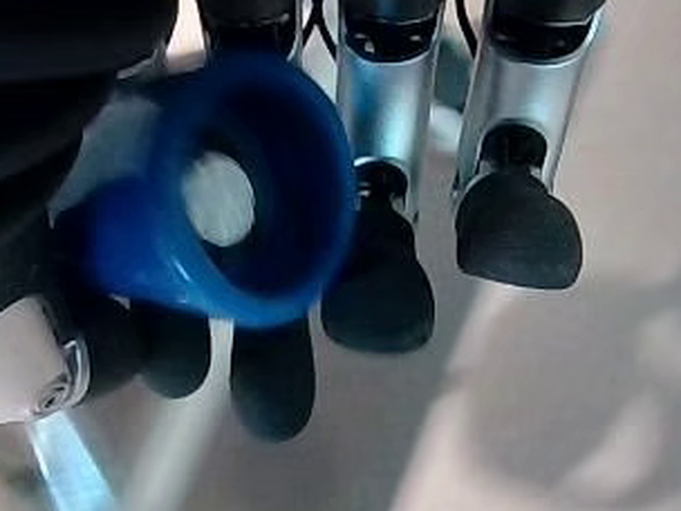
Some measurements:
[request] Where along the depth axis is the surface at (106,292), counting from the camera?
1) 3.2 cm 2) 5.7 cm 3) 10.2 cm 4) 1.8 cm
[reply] 3) 10.2 cm
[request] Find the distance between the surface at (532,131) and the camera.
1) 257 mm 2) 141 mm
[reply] 2) 141 mm
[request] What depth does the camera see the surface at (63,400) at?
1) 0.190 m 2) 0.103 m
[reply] 2) 0.103 m
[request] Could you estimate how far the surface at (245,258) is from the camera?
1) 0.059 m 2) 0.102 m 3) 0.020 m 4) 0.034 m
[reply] 2) 0.102 m
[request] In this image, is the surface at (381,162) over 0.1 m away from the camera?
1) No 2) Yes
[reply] 2) Yes
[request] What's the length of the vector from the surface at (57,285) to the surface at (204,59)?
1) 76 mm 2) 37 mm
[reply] 2) 37 mm
